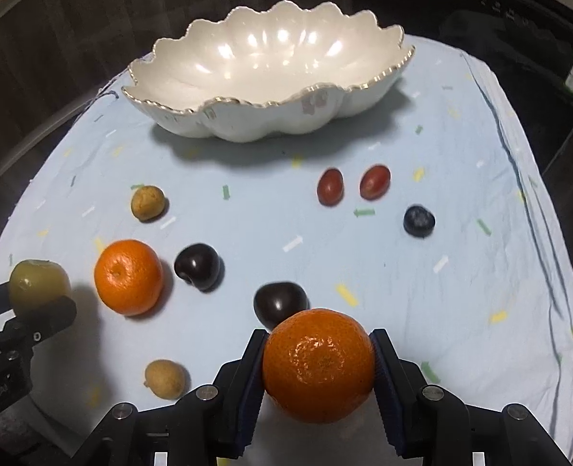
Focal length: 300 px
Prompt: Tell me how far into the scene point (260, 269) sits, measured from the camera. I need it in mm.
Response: ~184mm

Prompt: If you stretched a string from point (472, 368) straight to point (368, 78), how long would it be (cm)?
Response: ~27.4cm

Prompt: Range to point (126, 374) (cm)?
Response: ~15.1cm

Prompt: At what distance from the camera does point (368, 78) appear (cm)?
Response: ~26.7cm

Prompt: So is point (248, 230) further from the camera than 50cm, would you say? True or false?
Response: false

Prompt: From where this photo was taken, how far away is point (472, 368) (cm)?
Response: ~13.1cm

